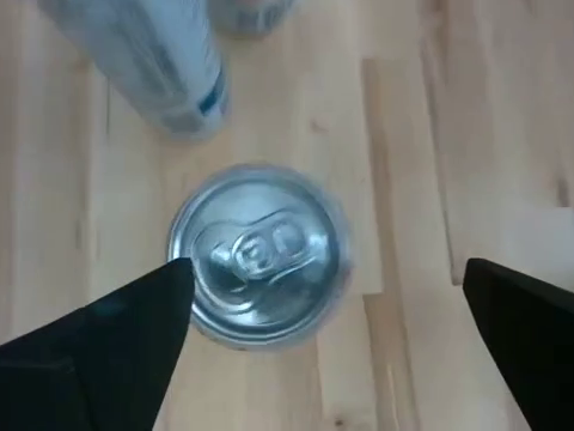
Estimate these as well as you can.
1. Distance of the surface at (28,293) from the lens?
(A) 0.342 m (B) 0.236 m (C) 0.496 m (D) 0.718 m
B
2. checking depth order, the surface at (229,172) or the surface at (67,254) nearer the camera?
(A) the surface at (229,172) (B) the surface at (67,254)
A
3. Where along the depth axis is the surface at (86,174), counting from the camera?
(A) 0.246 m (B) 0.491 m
A
